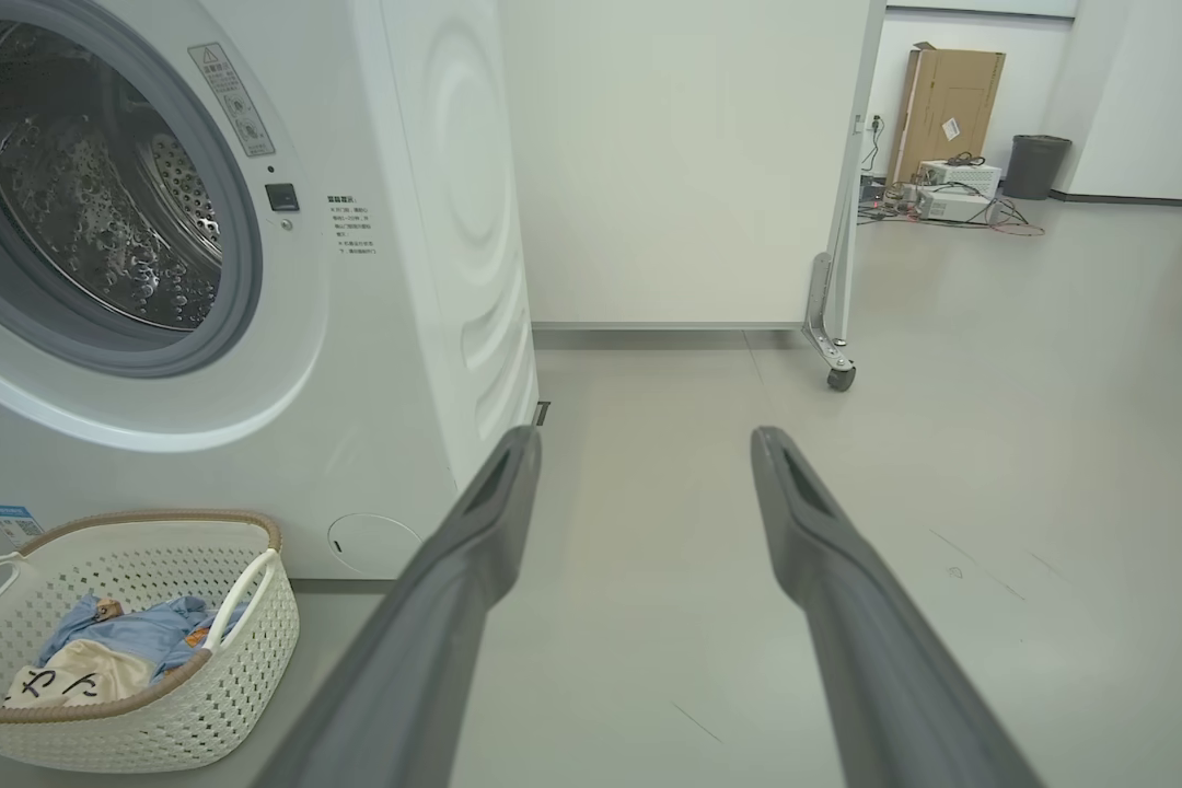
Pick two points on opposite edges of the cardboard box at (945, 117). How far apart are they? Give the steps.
Physical size ≈ 45.1 cm
Opposite edges: (901, 108), (986, 126)
Size in the image = √((986 - 901)² + (126 - 108)²) = 87 px
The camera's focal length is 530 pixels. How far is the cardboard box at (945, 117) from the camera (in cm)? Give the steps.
Distance = focal length × physical size / size in the image = 530 × 45.1 / 87 = 274.7 cm
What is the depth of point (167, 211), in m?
0.690
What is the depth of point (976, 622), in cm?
62.1
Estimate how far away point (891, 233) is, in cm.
214.1
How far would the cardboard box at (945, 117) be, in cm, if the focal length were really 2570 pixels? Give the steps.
Distance = focal length × physical size / size in the image = 2570 × 45.1 / 87 = 1332.3 cm
